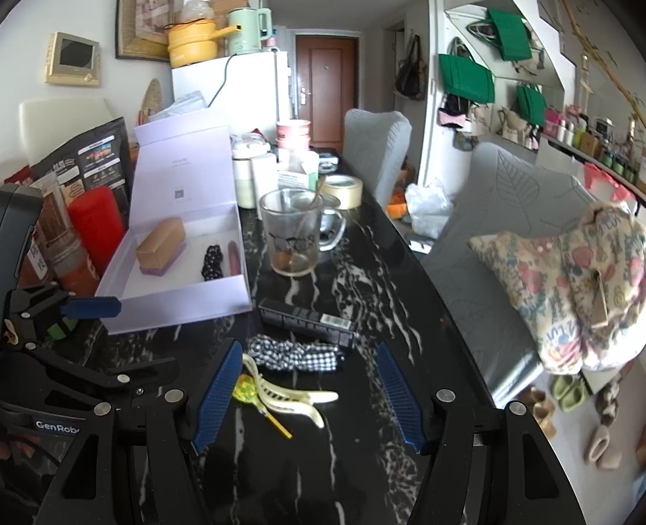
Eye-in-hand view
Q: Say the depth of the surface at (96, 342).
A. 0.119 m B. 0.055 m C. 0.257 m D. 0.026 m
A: C
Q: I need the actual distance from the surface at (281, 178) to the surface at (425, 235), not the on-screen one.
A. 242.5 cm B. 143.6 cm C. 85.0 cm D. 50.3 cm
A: B
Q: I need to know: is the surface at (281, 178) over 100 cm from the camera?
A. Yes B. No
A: B
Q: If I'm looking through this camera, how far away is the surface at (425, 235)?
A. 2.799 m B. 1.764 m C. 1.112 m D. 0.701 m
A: B
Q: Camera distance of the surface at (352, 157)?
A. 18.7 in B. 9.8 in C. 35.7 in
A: C
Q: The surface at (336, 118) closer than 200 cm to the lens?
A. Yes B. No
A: B
